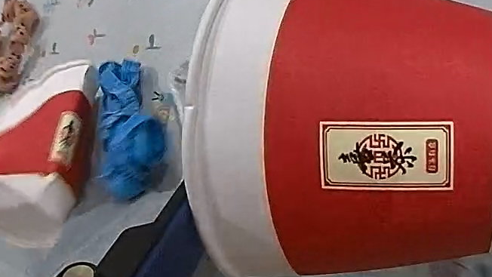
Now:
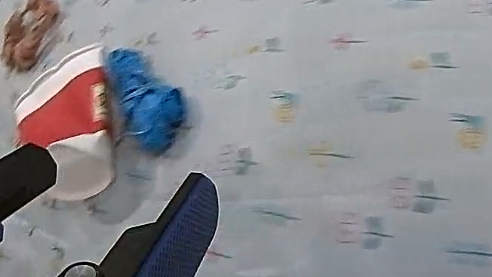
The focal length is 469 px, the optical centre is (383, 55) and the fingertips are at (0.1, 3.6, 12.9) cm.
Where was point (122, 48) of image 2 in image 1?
[112, 59]
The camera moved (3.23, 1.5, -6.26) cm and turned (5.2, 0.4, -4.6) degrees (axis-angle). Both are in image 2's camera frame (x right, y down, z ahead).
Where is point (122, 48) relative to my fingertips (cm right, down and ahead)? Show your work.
In image 1: (112, 59)
Lens distortion: significant, but it mostly cancels in the depth
With the camera's turn undone = (112, 59) rotated by (-5.2, -0.4, 4.6) degrees = (106, 80)
Shift in y = 80 - 48 = 32 px
Pixels from centre = 80 - 55 = 25 px
Depth = (focal length * move down - pixels from centre * move ahead) / shift = (469 * 1.5 - 25 * (-6.26)) / 32 = (703.5 - (-156.5)) / 32 = 860 / 32 = 26.9 cm
Right of the camera ≈ -16.8 cm
Down from the camera ≈ -0.5 cm
Offset = (right, down, depth) - fingertips = (-16.8, -0.5, 26.9) - (0.1, 3.6, 12.9) = (-16.9, -4.1, 14.0) cm
Between the fingers? no
